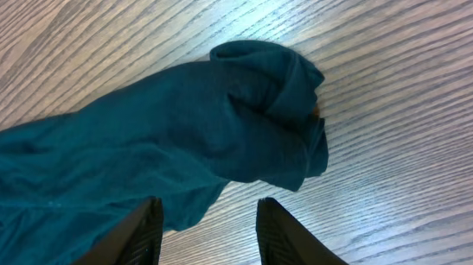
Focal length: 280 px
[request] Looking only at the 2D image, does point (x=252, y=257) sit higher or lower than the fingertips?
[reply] lower
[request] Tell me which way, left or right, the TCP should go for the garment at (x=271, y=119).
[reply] right
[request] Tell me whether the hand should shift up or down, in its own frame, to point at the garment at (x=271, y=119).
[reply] down
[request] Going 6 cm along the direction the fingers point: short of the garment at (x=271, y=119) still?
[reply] yes
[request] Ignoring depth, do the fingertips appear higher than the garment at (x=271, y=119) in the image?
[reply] no
